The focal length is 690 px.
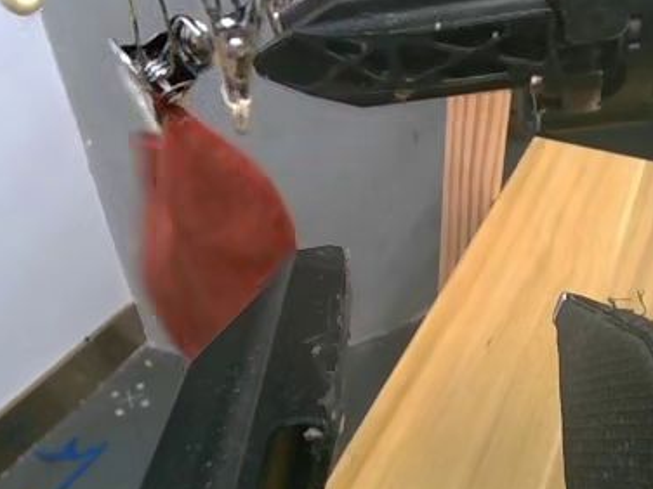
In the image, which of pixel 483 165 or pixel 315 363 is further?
pixel 483 165

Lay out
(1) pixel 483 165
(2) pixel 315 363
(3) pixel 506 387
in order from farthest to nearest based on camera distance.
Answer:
(1) pixel 483 165 > (3) pixel 506 387 > (2) pixel 315 363

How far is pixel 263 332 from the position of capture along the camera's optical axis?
2.93 inches

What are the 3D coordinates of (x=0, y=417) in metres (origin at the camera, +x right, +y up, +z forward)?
(-0.447, -0.239, 0.994)

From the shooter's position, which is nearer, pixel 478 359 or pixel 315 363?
pixel 315 363

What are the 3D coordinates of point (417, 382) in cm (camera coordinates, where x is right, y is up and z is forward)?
(5.1, -7.8, 38.5)

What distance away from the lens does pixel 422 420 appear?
0.36 meters

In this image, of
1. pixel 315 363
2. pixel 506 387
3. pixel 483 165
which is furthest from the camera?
pixel 483 165

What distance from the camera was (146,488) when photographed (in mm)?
62

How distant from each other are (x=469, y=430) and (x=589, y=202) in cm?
23.6

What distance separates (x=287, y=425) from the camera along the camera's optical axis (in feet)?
0.21

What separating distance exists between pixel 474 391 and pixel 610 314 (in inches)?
11.57

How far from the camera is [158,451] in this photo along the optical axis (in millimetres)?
65

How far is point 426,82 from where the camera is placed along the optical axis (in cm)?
15.7

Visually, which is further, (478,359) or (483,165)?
(483,165)

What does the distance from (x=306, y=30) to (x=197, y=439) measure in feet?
0.36

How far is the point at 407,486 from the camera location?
1.094 ft

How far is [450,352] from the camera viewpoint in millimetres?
396

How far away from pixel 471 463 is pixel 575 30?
0.25 metres

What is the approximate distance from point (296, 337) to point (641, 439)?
0.129 ft

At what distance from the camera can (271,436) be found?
6.3 centimetres

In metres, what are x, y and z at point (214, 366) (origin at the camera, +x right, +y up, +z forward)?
(-0.011, -0.013, 0.073)

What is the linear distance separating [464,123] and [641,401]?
0.51 meters
